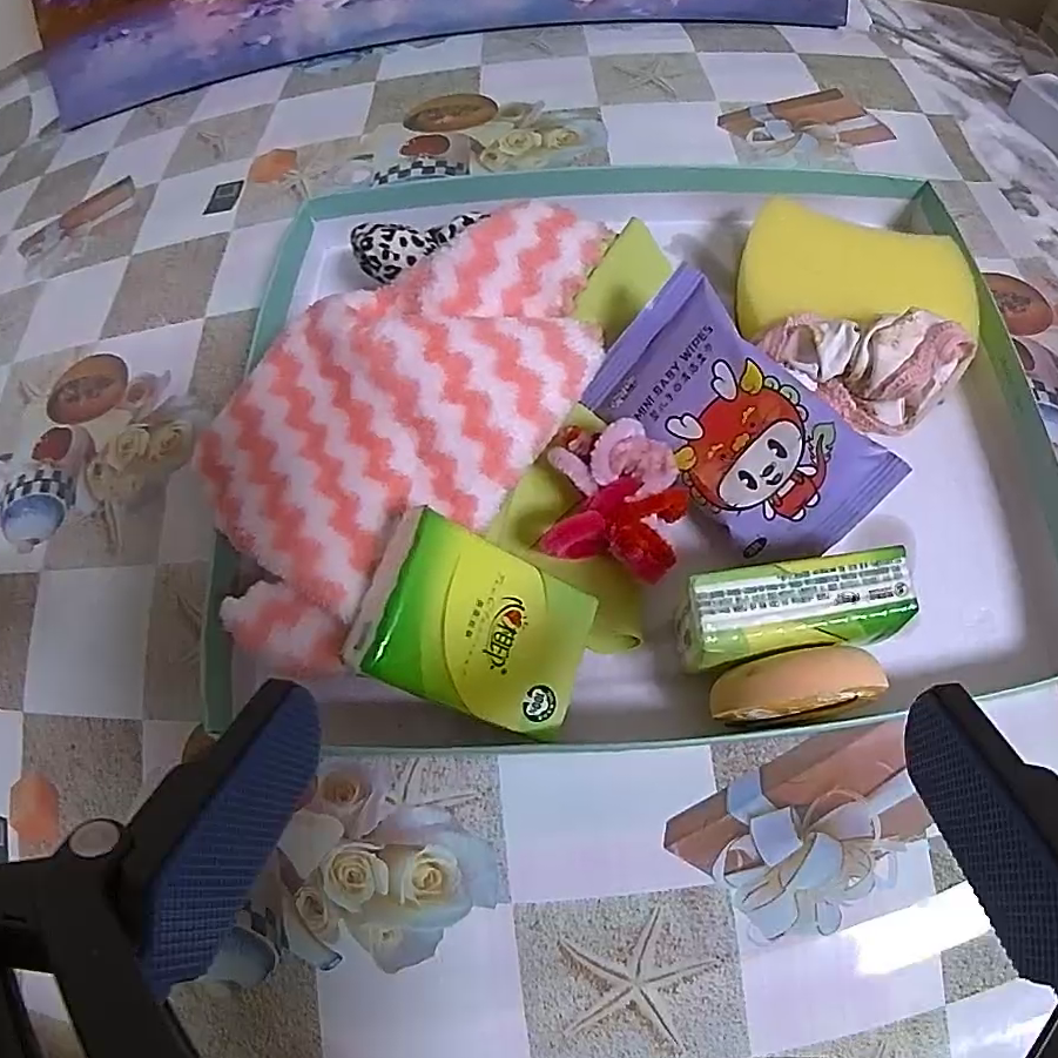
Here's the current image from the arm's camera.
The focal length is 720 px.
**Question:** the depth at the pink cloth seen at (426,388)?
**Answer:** 21.0 cm

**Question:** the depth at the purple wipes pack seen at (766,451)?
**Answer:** 22.2 cm

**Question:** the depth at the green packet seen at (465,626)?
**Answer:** 18.5 cm

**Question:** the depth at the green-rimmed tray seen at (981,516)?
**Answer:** 24.8 cm

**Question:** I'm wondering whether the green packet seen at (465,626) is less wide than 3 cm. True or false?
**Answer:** False

